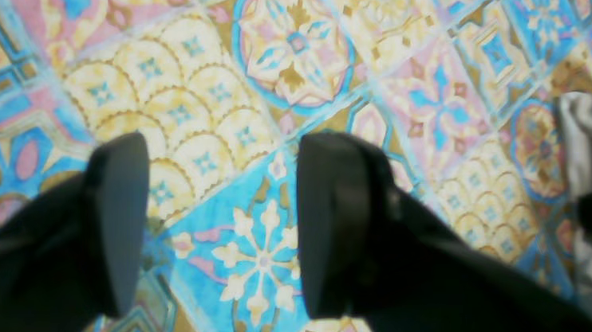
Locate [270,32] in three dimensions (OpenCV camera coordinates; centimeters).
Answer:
(-1.5, -7.6, 25.1)

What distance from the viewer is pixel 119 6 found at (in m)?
0.204

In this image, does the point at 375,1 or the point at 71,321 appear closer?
the point at 71,321

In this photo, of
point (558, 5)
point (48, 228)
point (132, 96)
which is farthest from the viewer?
point (558, 5)

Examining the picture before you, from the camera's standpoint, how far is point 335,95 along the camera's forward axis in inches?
10.62

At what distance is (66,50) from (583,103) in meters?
0.418

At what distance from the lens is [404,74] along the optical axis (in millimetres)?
305

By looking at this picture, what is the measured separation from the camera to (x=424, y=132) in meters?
0.307

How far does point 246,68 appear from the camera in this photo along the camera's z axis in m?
0.238

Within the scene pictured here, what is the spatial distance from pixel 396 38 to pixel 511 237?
16.8 cm

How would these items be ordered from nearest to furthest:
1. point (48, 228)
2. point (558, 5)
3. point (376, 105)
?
1. point (48, 228)
2. point (376, 105)
3. point (558, 5)

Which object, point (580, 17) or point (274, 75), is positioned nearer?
point (274, 75)

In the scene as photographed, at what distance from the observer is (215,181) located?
0.710 ft

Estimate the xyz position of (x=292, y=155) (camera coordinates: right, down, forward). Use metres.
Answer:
(-0.003, -0.006, 0.246)

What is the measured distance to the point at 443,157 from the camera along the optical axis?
31.2cm

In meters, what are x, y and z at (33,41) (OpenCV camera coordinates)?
(-0.116, -0.055, 0.180)

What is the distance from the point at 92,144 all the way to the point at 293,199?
0.108 meters

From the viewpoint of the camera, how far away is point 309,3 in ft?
0.891

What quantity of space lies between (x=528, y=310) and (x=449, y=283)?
0.042ft

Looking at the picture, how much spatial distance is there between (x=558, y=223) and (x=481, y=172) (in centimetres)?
9.2

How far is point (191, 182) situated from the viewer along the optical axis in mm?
209

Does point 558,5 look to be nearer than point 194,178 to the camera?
No
